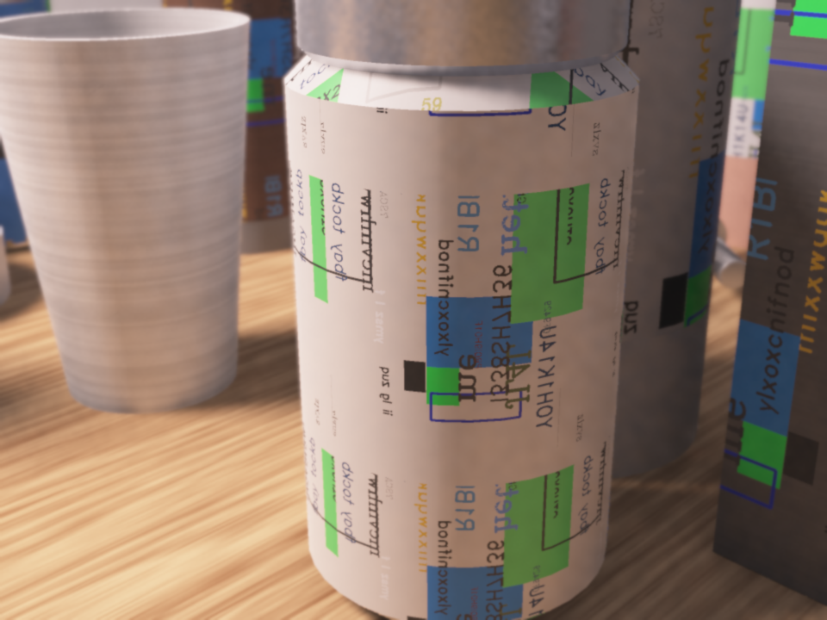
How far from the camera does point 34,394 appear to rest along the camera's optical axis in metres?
0.333

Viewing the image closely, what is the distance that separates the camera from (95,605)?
0.235 m

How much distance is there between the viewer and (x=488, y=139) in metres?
0.180

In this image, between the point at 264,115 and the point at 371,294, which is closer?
the point at 371,294

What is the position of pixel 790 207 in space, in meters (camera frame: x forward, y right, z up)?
(0.213, 0.076, 0.021)

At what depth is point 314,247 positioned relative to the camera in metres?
0.203

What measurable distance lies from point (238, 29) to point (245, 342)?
0.118m

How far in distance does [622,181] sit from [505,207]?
2.9 centimetres

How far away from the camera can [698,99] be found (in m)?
0.252

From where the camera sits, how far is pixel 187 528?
0.263 m

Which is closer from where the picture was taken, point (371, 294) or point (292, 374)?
point (371, 294)

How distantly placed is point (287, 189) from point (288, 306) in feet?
0.241

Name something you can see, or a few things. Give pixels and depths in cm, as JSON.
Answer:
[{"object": "cup", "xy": [132, 194], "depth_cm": 28.8}]

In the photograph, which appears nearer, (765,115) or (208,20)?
(765,115)

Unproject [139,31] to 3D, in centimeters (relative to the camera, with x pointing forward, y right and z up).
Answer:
(33.8, -8.8, 8.9)

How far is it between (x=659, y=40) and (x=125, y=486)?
176 mm

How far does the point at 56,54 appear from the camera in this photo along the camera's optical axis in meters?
0.270

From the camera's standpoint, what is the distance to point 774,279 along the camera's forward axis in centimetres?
22.0
